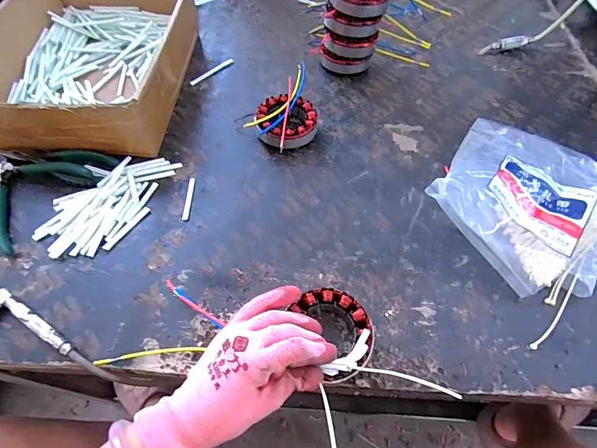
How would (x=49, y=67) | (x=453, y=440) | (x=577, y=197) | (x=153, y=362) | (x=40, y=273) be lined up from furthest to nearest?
(x=453, y=440) → (x=49, y=67) → (x=577, y=197) → (x=40, y=273) → (x=153, y=362)

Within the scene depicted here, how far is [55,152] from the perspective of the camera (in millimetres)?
452

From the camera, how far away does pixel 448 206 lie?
1.229 ft

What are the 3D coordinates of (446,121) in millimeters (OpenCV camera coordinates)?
(225, -156, 538)

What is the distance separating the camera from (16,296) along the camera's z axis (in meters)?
0.363

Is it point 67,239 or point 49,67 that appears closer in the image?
point 67,239

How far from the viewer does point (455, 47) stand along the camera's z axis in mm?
641

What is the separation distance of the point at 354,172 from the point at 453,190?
138mm

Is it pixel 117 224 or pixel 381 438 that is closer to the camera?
pixel 117 224

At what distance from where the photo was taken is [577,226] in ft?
1.339

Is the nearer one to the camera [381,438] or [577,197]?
[577,197]

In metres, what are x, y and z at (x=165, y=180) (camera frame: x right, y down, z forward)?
(-0.170, -0.056, 0.458)

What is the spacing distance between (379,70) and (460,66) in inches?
5.65

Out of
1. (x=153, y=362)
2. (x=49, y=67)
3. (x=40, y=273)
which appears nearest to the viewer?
(x=153, y=362)

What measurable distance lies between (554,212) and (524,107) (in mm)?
220

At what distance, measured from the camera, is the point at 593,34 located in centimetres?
66.3

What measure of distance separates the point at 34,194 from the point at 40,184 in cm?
1.4

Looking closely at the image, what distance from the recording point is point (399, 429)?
80.0 cm

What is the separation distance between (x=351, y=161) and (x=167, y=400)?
350 mm

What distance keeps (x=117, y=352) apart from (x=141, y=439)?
115 mm

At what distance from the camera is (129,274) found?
1.279 ft

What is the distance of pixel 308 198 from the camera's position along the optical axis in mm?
453

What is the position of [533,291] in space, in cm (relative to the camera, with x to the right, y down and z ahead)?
(25.2, 7.2, 38.1)
